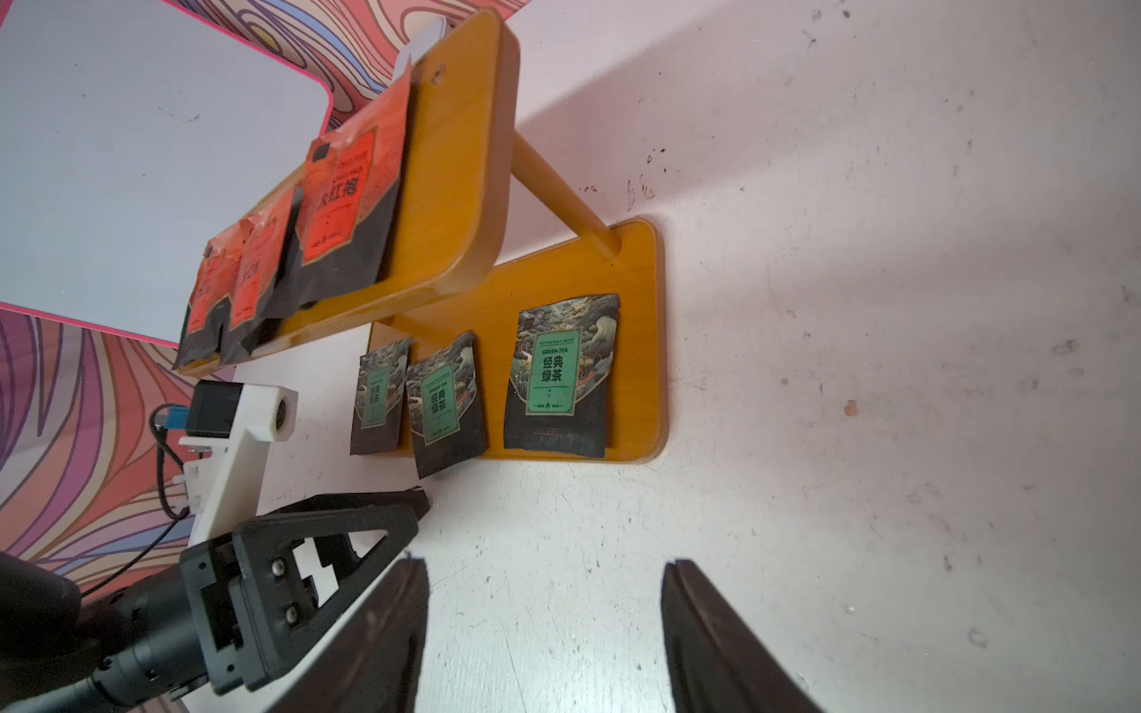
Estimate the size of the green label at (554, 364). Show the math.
Physical size ~ 4.9 cm
Edge pixels: (550, 414), (557, 332)
Size in pixels = sqrt((557 - 550)**2 + (414 - 332)**2) = 82 px
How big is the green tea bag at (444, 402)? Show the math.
Physical size ~ 8.1 cm
Edge pixels: (438, 352), (452, 464)
Size in pixels = sqrt((452 - 438)**2 + (464 - 352)**2) = 113 px
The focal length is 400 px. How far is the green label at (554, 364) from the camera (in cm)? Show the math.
Distance = focal length * physical size / size in pixels = 400 * 4.9 / 82 = 23.9 cm
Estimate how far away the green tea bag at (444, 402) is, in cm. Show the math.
Distance = focal length * physical size / size in pixels = 400 * 8.1 / 113 = 28.7 cm
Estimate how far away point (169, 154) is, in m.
0.442
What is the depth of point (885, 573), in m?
0.149
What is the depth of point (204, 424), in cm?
22.5
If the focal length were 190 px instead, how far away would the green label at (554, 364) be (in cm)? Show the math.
Distance = focal length * physical size / size in pixels = 190 * 4.9 / 82 = 11.4 cm
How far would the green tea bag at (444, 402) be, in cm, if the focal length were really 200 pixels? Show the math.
Distance = focal length * physical size / size in pixels = 200 * 8.1 / 113 = 14.3 cm
